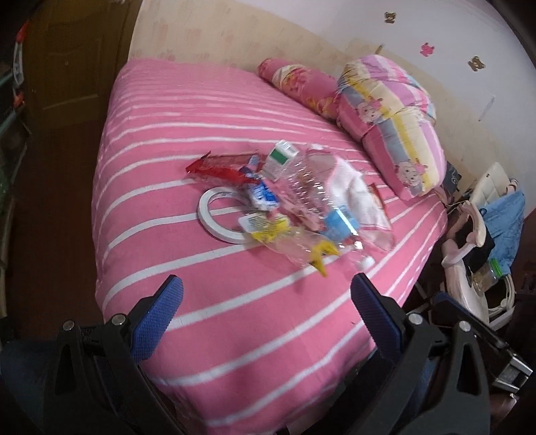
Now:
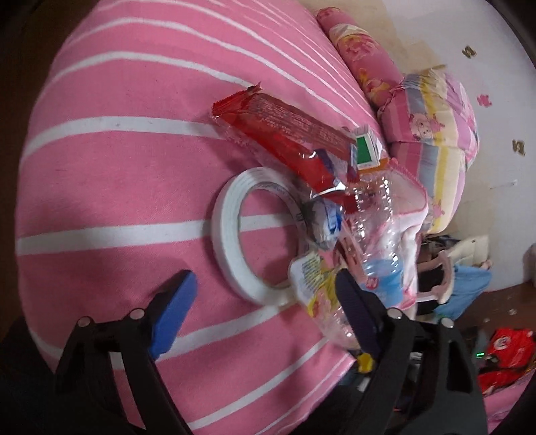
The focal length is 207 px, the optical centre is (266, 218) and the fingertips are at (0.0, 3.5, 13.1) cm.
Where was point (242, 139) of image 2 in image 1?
[204, 178]
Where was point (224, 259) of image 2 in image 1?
[206, 223]
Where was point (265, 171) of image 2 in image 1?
[221, 188]
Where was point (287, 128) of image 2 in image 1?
[218, 166]
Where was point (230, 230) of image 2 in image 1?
[206, 214]
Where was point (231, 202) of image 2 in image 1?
[203, 203]
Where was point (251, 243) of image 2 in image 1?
[221, 219]
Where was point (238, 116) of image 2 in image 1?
[196, 169]
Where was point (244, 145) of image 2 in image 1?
[207, 181]
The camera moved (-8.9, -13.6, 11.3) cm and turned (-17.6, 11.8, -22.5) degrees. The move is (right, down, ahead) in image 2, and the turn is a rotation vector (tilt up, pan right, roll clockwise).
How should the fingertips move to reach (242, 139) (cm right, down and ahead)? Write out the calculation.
In image 1: (204, 178)
Lens distortion: small
Without the rotation = (204, 178) rotated by (17.6, -11.8, 22.5) degrees = (182, 63)
Shift in y = 63 - 139 = -76 px
Pixels from centre = 63 - 218 = -155 px
Depth = (focal length × move down - pixels from centre × move ahead) / shift = (207 × (-13.6) - (-155) × 11.3) / (-76) = (-2815.2 - (-1751.5)) / (-76) = -1063.7 / (-76) = 14.0 cm
Right of the camera ≈ -1.7 cm
Down from the camera ≈ -5.7 cm
Offset = (right, down, depth) - fingertips = (-1.7, -5.7, 14.0) - (0.0, 3.5, 13.1) = (-1.7, -9.2, 0.9) cm
Between the fingers? no
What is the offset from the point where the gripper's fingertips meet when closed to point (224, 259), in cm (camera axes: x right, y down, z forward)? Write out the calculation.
In image 1: (206, 223)
Lens distortion: small
Without the rotation = (206, 223) rotated by (17.6, -11.8, 22.5) degrees = (168, 120)
Shift in y = 120 - 259 = -139 px
Pixels from centre = 120 - 218 = -98 px
Depth = (focal length × move down - pixels from centre × move ahead) / shift = (207 × (-13.6) - (-98) × 11.3) / (-139) = (-2815.2 - (-1107.4)) / (-139) = -1707.8 / (-139) = 12.3 cm
Right of the camera = (x - centre x) × depth / focal length = (224 - 266) × 12.3 / 207 = -2.5 cm
Down from the camera = (y - centre y) × depth / focal length = (259 - 218) × 12.3 / 207 = 2.4 cm
Offset = (right, down, depth) - fingertips = (-2.5, 2.4, 12.3) - (0.0, 3.5, 13.1) = (-2.5, -1.1, -0.8) cm
Between the fingers? maybe
